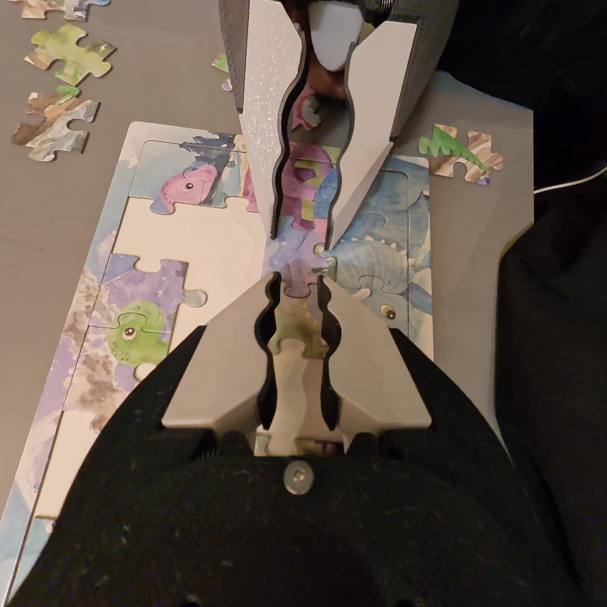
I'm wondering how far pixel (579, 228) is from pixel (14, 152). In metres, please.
0.368
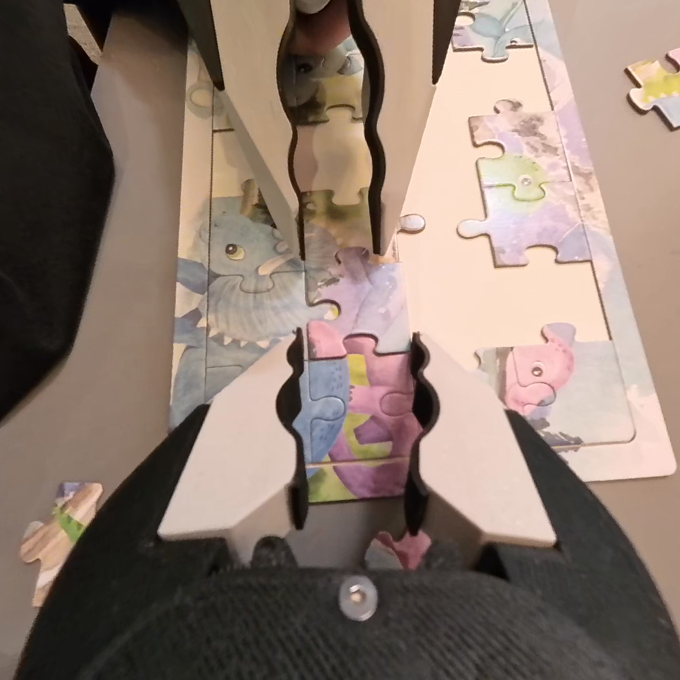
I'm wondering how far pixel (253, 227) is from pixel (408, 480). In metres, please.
0.150
